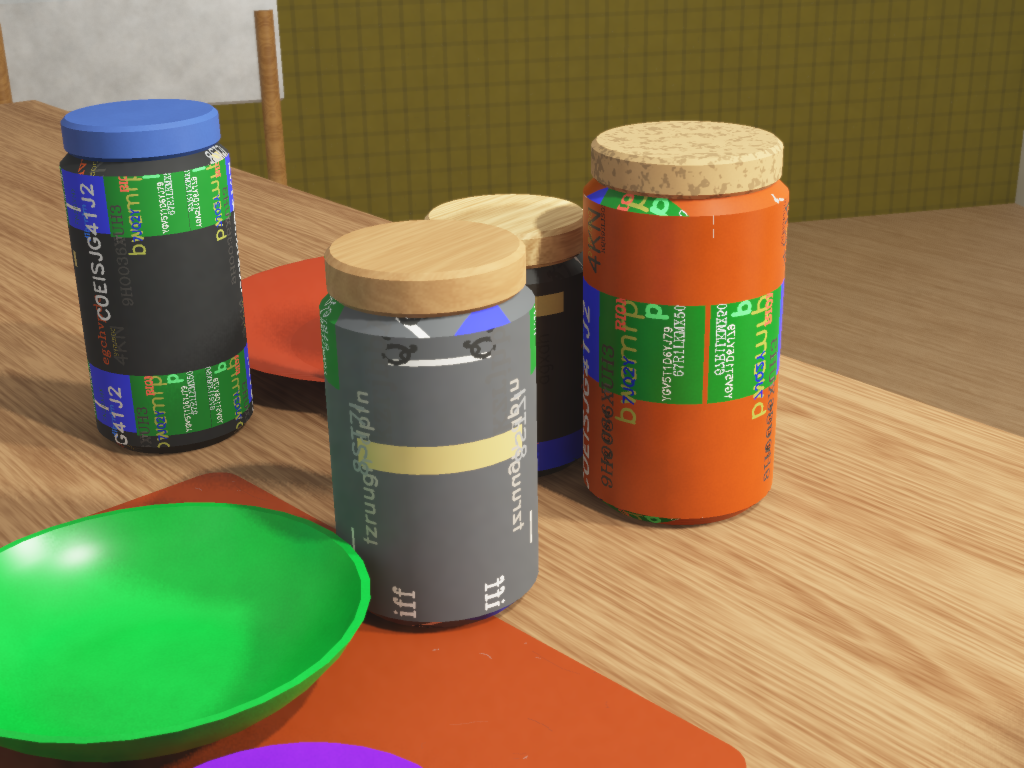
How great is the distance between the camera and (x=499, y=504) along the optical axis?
1.538 ft

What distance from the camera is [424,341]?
1.435 feet

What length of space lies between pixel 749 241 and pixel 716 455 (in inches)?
3.38

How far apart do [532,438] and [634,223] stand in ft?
0.301

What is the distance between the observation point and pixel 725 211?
50.1 cm

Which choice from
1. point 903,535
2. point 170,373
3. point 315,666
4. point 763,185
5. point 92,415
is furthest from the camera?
point 92,415

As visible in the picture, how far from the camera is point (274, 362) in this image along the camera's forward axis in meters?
0.699

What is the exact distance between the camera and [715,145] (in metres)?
0.516

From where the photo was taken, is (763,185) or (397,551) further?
(763,185)

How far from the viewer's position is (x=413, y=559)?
18.41 inches

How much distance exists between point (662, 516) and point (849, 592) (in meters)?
0.081

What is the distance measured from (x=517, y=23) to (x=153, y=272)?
10.118 ft

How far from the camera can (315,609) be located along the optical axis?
1.545 ft

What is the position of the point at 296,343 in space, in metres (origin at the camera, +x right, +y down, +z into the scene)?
(-0.117, -0.022, 0.747)

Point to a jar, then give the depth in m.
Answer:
(433, 416), 0.447 m

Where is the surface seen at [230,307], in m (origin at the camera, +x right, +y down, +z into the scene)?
(-0.127, -0.034, 0.618)

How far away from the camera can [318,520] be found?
1.842ft

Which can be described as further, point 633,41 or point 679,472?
point 633,41
